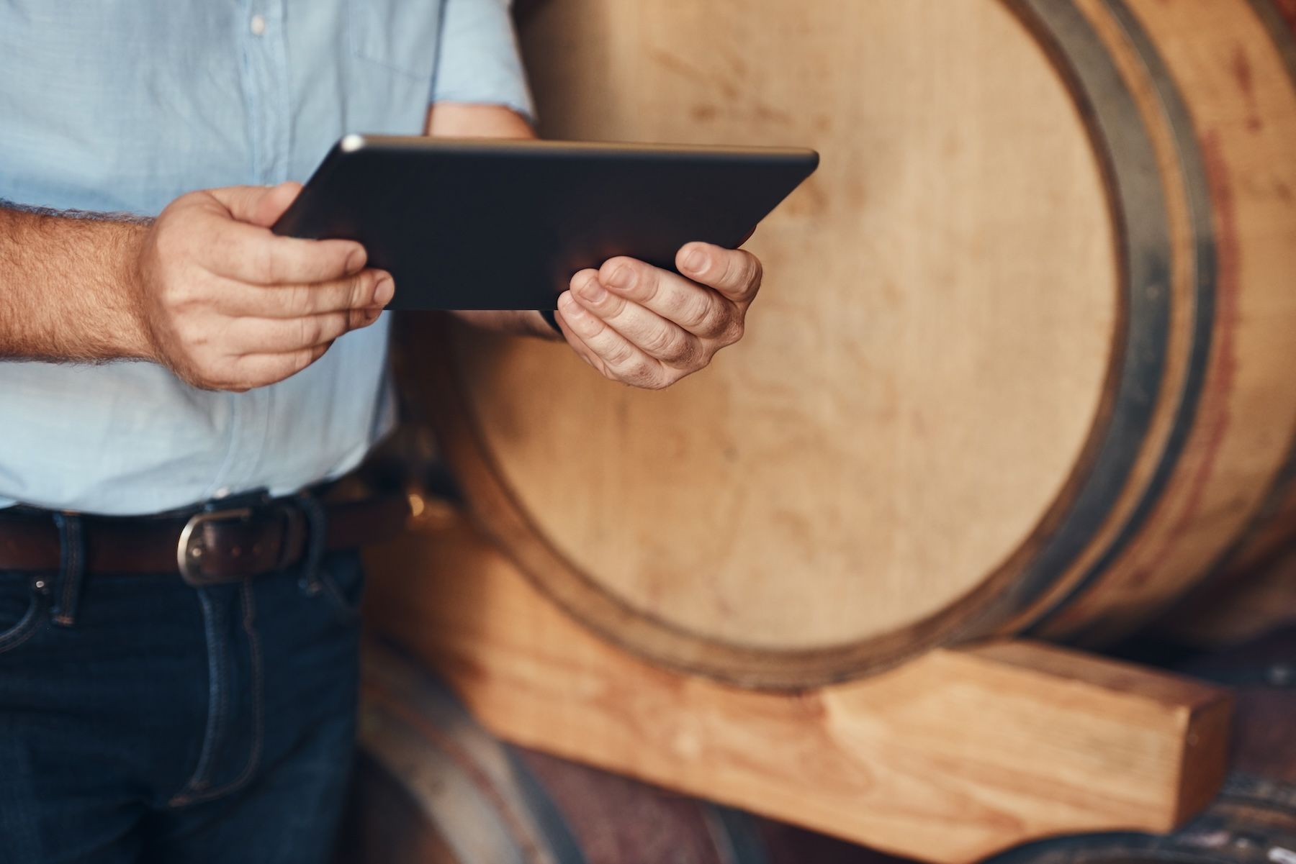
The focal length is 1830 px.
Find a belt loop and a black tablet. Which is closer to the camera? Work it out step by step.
Belt loop: at (69, 567), depth ≈ 88.5 cm
Black tablet: at (531, 208), depth ≈ 74.4 cm
Comparison: 74.4 < 88.5
Closer: black tablet
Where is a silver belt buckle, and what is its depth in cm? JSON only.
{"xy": [194, 545], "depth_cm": 92.5}
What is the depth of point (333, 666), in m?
1.035
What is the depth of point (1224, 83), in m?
0.934
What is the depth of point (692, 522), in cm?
109.6
